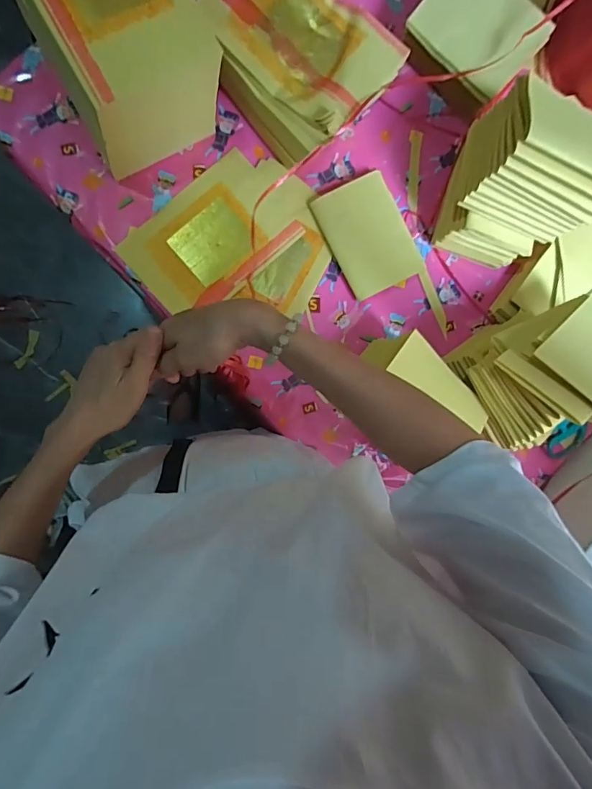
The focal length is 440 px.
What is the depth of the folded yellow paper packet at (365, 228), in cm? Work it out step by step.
Endpoints: (342, 184), (392, 286)
Physical size ~ 17.1 cm
Size in pixels = sqrt((392 - 342)**2 + (286 - 184)**2) = 114 px
Depth = focal length * physical size / size in pixels = 440 * 17.1 / 114 = 66.0 cm
